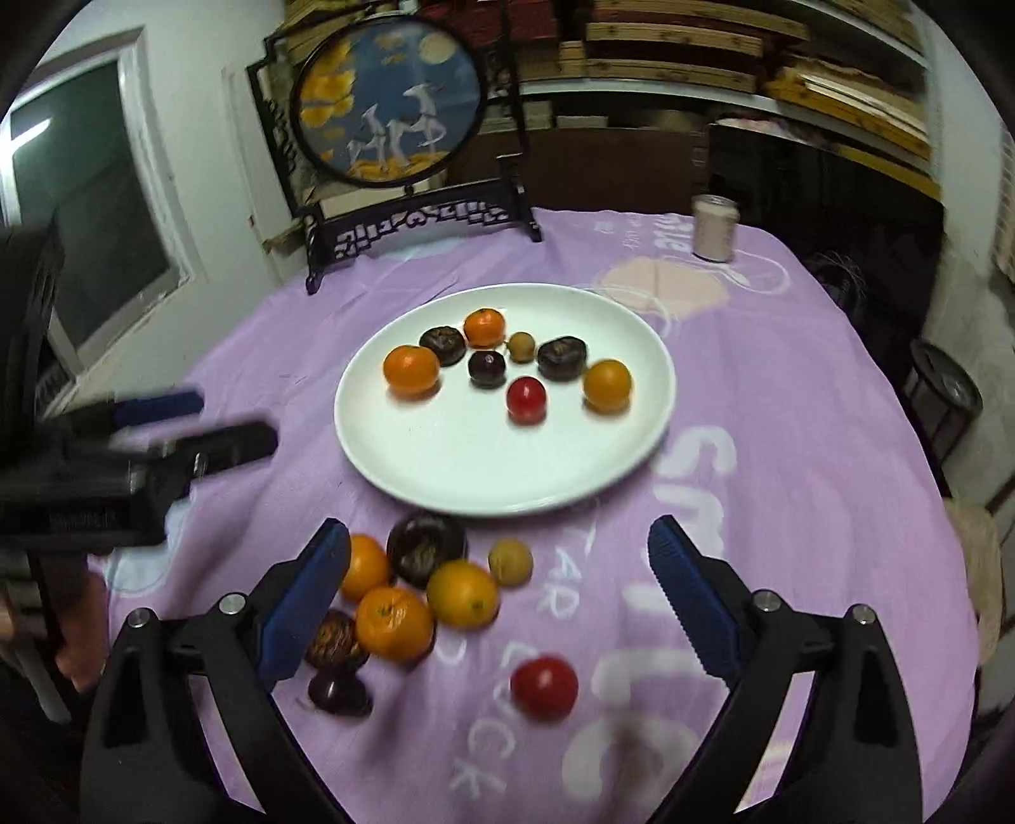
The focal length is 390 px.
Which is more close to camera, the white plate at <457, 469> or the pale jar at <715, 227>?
white plate
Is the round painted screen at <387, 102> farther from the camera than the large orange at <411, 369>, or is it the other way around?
round painted screen
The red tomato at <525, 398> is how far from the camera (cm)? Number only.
26.6
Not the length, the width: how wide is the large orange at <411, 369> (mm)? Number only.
44
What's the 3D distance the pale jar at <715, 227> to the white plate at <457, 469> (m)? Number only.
0.465
